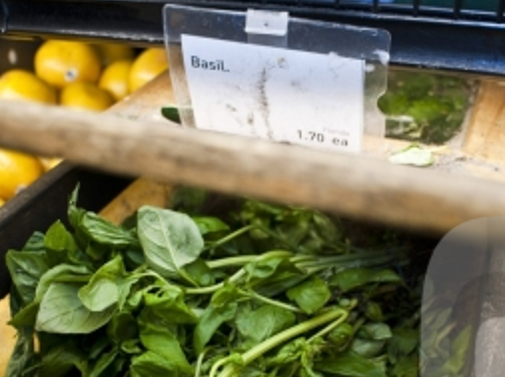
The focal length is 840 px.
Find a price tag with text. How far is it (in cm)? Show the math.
Position in the image: (276, 92)
Edge pixels: (184, 72), (362, 112)
Apparent size = √((362 − 184)² + (112 − 72)²) = 182 px
Physical size ≈ 11.0 cm
Depth = focal length × physical size / apparent size = 840 × 11.0 / 182 = 50.8 cm
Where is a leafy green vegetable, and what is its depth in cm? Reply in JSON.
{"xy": [238, 346], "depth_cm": 49.0}
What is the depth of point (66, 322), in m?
0.466
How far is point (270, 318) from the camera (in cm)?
49.7
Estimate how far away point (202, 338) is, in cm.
48.1
